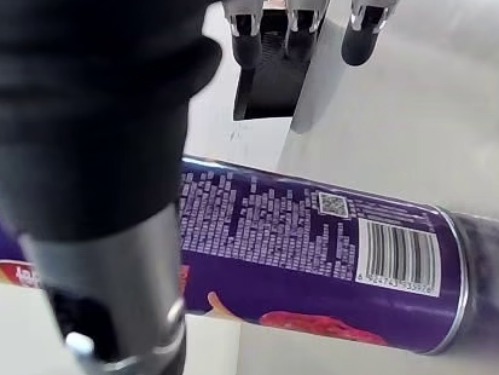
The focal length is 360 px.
Does the barcode at pixel (399, 258) have a width larger than 1.4 centimetres?
1: Yes
2: No

1

